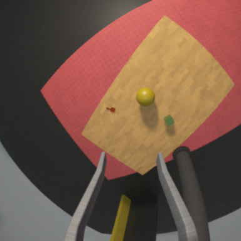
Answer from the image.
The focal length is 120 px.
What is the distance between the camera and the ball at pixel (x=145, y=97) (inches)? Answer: 15.1 in.
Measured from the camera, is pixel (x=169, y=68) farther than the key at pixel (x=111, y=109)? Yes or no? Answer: no
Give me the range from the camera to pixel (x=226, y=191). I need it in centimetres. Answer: It's roughly 148.9 cm from the lens.
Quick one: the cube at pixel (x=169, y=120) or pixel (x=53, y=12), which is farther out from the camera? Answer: Pixel (x=53, y=12), I'd say.
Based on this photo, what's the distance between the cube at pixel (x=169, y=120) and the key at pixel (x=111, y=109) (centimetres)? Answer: I'd say 23.2 cm.
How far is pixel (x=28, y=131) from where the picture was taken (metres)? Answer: Roughly 1.866 m from the viewpoint.
